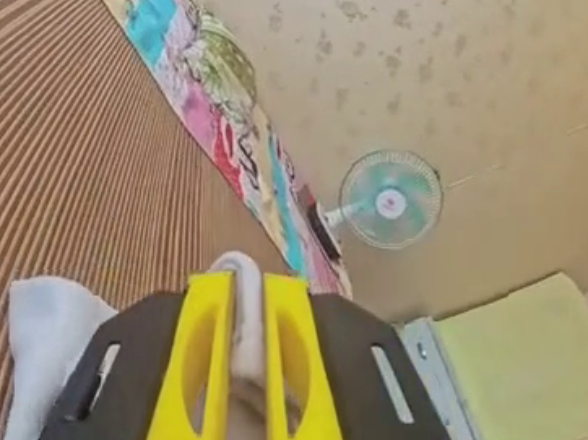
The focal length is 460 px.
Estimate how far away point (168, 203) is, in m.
0.700
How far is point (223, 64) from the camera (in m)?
1.345
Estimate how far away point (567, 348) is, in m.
2.448
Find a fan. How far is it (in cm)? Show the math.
Pixel: (392, 197)
Endpoints: (362, 241), (419, 157)
Size in the image = sqrt((419 - 362)^2 + (241 - 157)^2) = 102 px
Physical size ≈ 42.4 cm
Distance = focal length * physical size / size in the image = 460 * 42.4 / 102 = 191.2 cm
